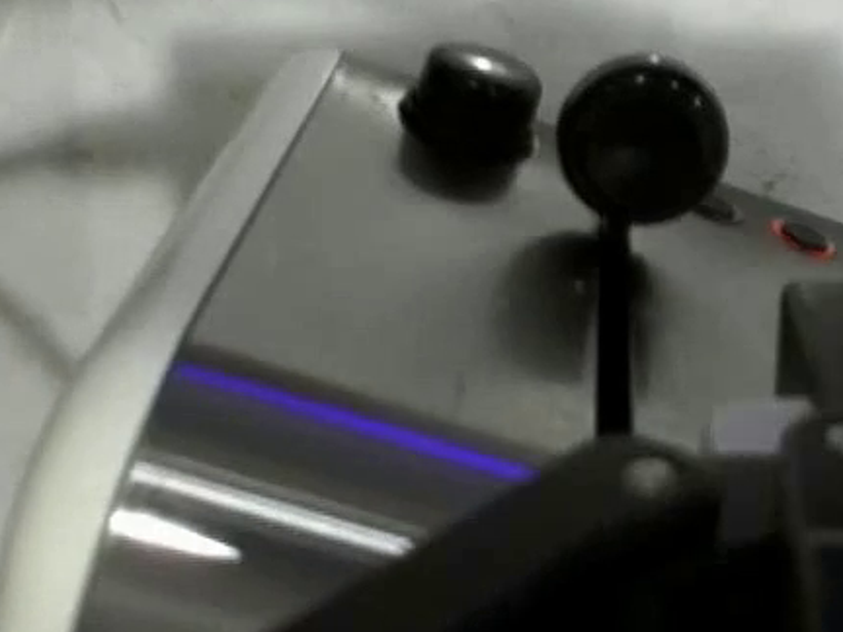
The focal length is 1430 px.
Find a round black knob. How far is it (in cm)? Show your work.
Position in the image: (644, 119)
Edge pixels: (624, 57), (661, 221)
Size in pixels = sqrt((661 - 624)^2 + (221 - 57)^2) = 168 px
Physical size: about 3.1 cm
Depth = focal length * physical size / size in pixels = 1430 * 3.1 / 168 = 26.4 cm
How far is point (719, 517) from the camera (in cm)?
12.4
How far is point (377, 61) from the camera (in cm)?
34.9
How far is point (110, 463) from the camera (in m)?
0.186
